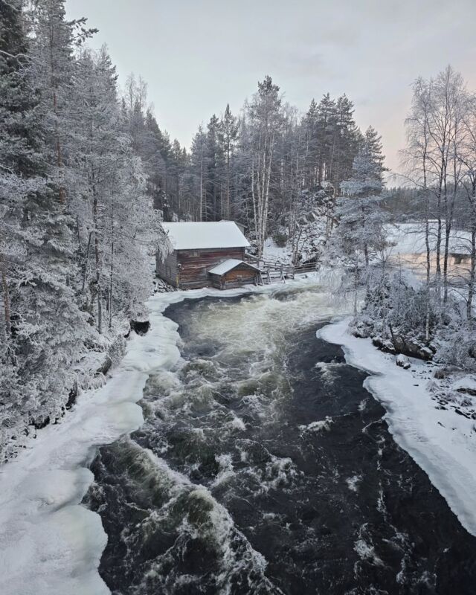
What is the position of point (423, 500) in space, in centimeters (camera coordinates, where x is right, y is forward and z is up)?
(435, 729, -475)

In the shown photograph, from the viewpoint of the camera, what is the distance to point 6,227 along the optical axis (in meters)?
7.55

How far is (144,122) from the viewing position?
40562 mm

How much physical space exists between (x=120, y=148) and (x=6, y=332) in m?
9.74

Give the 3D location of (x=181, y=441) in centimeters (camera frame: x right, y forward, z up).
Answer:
(-165, 916, -424)

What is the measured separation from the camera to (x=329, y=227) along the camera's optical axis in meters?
39.3

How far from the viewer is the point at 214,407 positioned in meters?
11.0

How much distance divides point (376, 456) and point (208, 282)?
79.1 ft

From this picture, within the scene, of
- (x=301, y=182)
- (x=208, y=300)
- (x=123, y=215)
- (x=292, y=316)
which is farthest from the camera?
(x=301, y=182)

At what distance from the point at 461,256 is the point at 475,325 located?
192 inches

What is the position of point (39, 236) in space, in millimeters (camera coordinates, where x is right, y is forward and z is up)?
(-5252, 8242, 1626)

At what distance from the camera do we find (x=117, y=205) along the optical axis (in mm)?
14555

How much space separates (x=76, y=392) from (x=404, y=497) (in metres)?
10.2

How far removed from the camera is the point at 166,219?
145ft

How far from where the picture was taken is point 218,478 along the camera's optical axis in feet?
25.6

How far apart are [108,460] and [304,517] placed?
17.1 ft

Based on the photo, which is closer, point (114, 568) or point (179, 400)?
point (114, 568)

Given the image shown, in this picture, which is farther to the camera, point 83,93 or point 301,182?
point 301,182

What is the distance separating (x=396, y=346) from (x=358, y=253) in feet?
21.3

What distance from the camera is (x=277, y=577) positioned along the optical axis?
560 centimetres

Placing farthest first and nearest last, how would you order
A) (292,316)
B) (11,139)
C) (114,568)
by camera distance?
(292,316), (11,139), (114,568)

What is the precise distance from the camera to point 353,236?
17562mm

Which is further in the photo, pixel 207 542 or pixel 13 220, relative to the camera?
pixel 13 220
